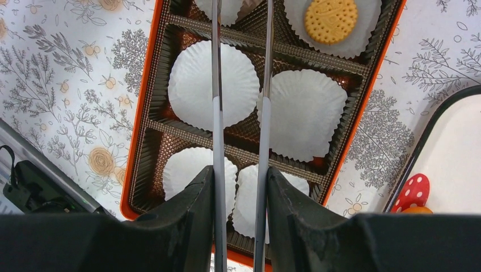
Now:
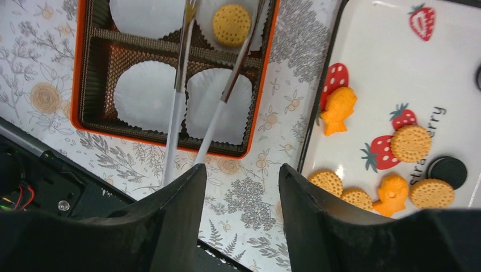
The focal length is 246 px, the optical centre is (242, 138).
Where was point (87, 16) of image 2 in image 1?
[145, 109]
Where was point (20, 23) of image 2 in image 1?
[86, 91]
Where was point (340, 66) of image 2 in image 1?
[420, 177]
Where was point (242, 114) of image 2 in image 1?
hidden
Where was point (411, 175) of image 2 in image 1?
out of view
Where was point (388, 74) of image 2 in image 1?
out of view
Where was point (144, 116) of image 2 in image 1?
hidden
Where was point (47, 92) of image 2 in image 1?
[104, 156]
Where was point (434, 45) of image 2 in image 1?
out of view
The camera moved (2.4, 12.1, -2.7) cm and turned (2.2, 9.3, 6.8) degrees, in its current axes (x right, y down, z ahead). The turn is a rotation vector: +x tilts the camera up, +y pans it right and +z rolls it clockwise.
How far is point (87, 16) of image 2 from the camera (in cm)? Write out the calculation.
Same point in image 1: (145, 109)
Lens distortion: small
Without the rotation = (145, 109) rotated by (-2.2, -9.3, -6.8) degrees = (93, 132)
Parallax in y = 132 - 16 = 116 px
Pixels from centre = 132 - 138 = -6 px
Depth = (focal length * move down - pixels from centre * move ahead) / parallax = (246 * 12.1 - (-6) * (-2.7)) / 116 = (2976.6 - 16.2) / 116 = 2960.4 / 116 = 25.5 cm
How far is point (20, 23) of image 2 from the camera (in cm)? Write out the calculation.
Same point in image 1: (86, 91)
Lens distortion: small
Without the rotation = (86, 91) rotated by (-2.2, -9.3, -6.8) degrees = (19, 119)
Parallax in y = 119 - 23 = 96 px
Pixels from centre = 119 - 138 = -19 px
Depth = (focal length * move down - pixels from centre * move ahead) / parallax = (246 * 12.1 - (-19) * (-2.7)) / 96 = (2976.6 - 51.3) / 96 = 2925.3 / 96 = 30.5 cm
